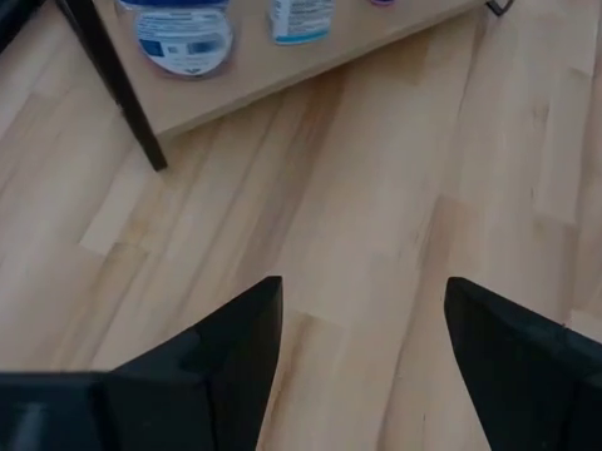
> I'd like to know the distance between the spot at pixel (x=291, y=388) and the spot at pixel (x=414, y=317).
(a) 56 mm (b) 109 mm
(b) 109 mm
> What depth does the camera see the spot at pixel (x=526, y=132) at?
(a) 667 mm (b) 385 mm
(b) 385 mm
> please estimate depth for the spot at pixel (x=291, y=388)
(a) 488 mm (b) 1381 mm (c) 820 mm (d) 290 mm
(d) 290 mm
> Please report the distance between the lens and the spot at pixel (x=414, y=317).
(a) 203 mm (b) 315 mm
(b) 315 mm
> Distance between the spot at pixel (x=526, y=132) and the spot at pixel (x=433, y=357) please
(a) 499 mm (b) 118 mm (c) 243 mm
(c) 243 mm
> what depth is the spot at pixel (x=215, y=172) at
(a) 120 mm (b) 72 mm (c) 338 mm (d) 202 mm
(c) 338 mm
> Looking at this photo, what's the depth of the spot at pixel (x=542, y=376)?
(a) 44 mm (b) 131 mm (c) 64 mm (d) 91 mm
(c) 64 mm
